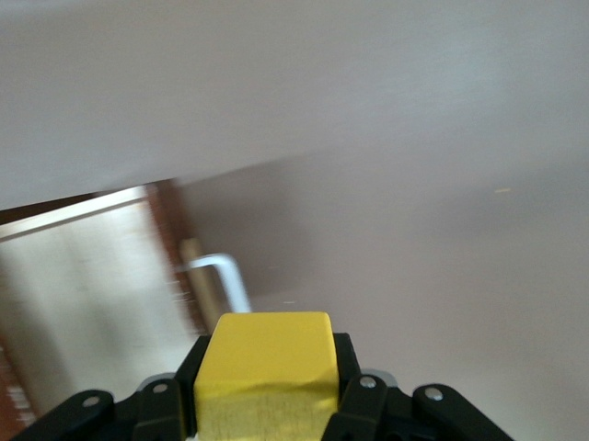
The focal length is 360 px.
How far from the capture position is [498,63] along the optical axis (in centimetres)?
43.1

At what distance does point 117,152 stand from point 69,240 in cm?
17.1

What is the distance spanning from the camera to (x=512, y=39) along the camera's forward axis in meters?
0.42

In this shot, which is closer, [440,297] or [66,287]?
[66,287]

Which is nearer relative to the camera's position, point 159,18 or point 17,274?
point 17,274

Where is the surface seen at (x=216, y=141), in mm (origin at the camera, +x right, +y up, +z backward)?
(-104, 104, -461)

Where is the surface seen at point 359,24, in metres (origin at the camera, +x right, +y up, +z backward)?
(0.076, 0.240, -0.428)

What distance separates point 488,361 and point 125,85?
24.54 inches

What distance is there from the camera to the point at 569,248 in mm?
473

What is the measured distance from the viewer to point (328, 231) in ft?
1.57

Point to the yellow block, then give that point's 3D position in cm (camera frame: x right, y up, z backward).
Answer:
(265, 368), at (-1.1, -5.1, -12.3)

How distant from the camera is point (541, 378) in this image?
51.2cm

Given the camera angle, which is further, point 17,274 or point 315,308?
point 315,308

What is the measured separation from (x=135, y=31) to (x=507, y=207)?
0.52m

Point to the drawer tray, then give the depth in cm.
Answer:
(84,293), 35.0 cm

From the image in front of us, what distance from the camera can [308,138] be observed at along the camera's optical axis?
1.497ft

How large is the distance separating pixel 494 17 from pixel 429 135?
0.15m

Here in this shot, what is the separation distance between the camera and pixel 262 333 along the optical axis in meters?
0.14

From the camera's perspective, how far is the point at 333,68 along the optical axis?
0.44 m
